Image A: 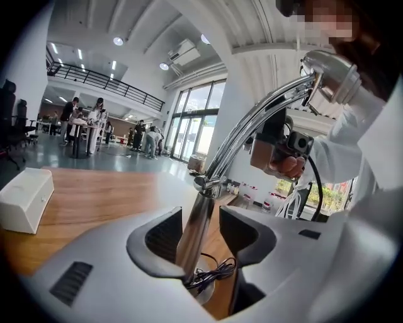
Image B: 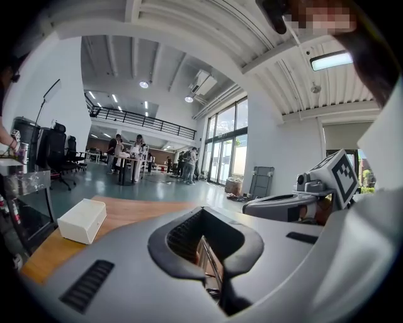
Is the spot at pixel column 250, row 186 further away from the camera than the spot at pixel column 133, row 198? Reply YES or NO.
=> YES
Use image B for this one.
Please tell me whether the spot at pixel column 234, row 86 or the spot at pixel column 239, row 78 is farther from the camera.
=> From the camera's viewpoint, the farther of the spot at pixel column 234, row 86 and the spot at pixel column 239, row 78 is the spot at pixel column 234, row 86.
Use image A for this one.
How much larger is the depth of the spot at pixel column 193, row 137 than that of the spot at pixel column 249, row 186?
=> The depth offset of the spot at pixel column 193, row 137 relative to the spot at pixel column 249, row 186 is 2.00 m.
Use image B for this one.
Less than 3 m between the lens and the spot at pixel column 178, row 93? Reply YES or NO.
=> NO
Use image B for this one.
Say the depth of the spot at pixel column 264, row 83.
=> The camera depth at the spot at pixel column 264, row 83 is 1.45 m.
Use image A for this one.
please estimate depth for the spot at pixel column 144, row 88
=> The distance between the lens and the spot at pixel column 144, row 88 is 4.65 m.
